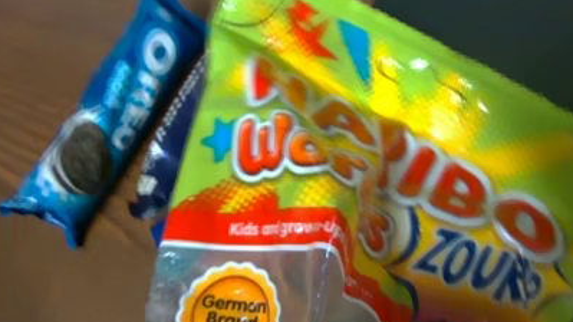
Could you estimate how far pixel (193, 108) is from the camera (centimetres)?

30.9 cm

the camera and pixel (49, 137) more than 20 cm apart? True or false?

True

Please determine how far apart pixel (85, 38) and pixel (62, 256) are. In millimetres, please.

191 mm

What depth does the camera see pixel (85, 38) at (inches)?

16.0 in

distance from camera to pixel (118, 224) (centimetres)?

31.6 cm

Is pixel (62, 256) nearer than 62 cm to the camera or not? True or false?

True

